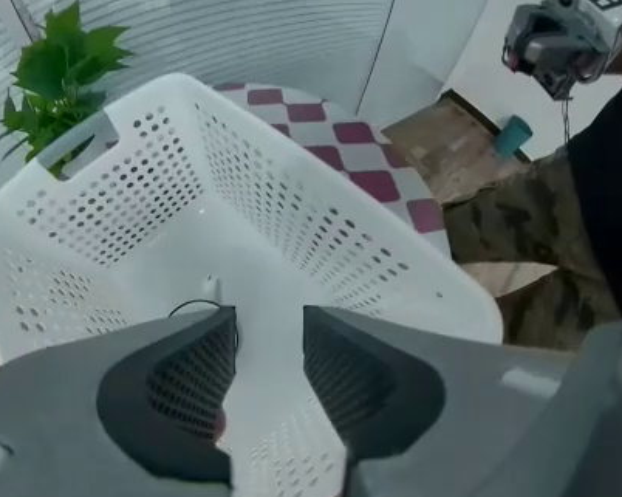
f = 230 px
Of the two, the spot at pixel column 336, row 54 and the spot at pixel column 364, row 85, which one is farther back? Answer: the spot at pixel column 364, row 85
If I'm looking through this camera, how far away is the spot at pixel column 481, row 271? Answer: 1211 millimetres
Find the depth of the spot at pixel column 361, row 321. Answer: 90 millimetres
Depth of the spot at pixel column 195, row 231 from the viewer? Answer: 342 millimetres
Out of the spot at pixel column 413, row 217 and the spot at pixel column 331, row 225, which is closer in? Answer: the spot at pixel column 331, row 225
